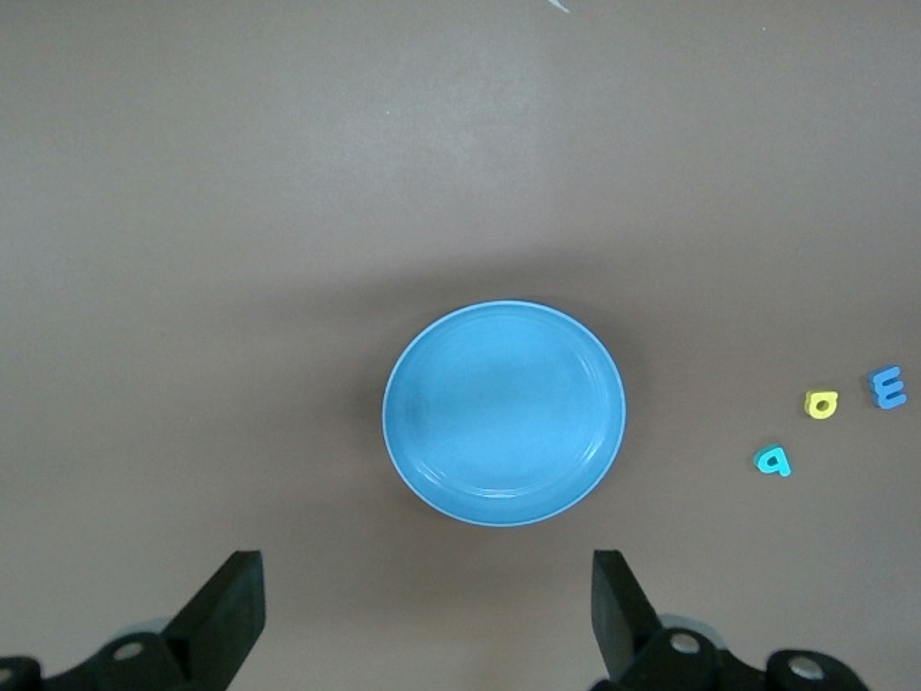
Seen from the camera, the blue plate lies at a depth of 0.471 m.
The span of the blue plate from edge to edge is 0.196 m.
